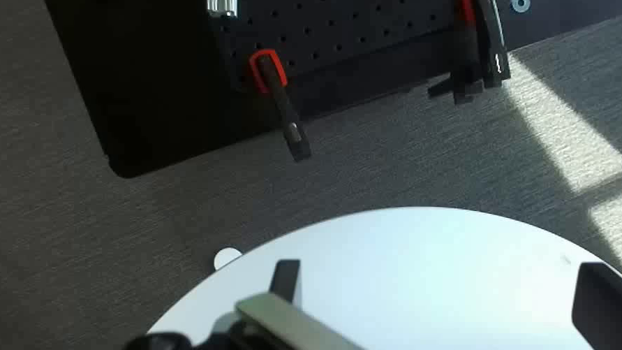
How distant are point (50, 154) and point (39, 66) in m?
0.226

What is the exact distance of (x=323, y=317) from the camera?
679 mm

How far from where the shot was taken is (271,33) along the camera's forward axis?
1.667 ft

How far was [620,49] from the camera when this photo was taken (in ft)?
4.688

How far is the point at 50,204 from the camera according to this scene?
138.8 centimetres

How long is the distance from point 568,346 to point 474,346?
14.0 cm

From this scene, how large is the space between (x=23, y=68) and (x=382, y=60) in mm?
1198

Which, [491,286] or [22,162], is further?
[22,162]

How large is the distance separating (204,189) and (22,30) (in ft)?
1.995

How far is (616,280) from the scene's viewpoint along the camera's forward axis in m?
0.138

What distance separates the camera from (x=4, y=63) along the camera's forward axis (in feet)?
4.551

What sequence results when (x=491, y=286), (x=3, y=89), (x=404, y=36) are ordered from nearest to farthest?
1. (x=404, y=36)
2. (x=491, y=286)
3. (x=3, y=89)

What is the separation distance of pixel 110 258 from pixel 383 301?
37.61 inches

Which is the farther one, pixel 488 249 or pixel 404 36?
pixel 488 249

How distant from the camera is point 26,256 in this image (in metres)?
1.390

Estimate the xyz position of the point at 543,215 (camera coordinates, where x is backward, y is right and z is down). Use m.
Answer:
(-1.448, 0.678, 0.118)

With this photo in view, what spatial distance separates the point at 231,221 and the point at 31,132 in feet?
1.823

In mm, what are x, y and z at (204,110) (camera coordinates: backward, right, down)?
(-519, -104, -63)

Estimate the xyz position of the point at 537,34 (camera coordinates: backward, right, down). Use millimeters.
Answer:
(-513, 229, -142)

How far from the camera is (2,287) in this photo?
1.390 m

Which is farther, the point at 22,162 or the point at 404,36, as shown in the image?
the point at 22,162

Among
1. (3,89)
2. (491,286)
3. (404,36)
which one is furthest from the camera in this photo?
(3,89)

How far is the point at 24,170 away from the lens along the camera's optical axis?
138.5 cm
